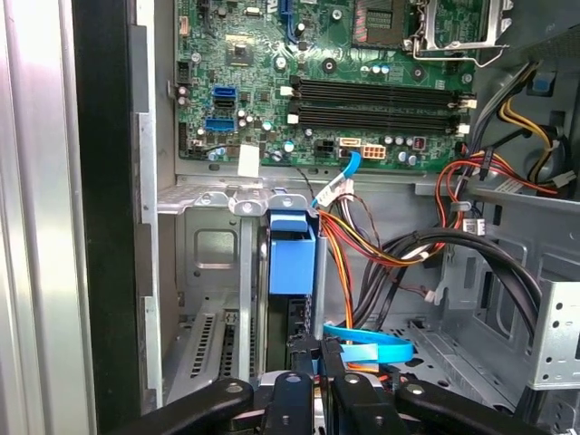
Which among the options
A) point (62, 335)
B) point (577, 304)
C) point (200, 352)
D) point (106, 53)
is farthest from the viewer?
point (62, 335)

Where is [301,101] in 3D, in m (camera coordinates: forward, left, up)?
(0.294, -0.009, 0.099)

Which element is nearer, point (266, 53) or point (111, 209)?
point (111, 209)

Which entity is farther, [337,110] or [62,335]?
[62,335]

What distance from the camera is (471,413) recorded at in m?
0.095

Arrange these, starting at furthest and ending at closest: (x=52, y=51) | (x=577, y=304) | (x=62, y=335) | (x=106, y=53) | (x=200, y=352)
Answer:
(x=62, y=335), (x=52, y=51), (x=200, y=352), (x=577, y=304), (x=106, y=53)

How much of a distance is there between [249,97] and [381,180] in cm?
13.8

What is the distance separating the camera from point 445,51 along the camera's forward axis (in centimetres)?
29.8

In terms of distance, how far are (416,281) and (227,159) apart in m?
0.217

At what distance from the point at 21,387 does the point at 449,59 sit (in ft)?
1.588

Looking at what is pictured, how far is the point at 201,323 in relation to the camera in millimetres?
306

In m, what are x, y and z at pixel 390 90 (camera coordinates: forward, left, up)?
(0.301, -0.084, 0.111)

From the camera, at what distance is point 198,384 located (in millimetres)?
220

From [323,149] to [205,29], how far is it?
0.134 meters

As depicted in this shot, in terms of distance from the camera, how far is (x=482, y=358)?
0.290 m

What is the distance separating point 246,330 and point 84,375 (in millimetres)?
256

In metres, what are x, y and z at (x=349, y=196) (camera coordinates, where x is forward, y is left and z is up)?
(0.309, -0.051, 0.022)

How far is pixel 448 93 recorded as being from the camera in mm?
304

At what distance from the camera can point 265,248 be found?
0.586 ft

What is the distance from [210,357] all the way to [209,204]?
13.9 centimetres

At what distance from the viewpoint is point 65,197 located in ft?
1.018

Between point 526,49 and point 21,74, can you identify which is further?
point 21,74

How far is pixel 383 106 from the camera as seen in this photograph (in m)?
0.303
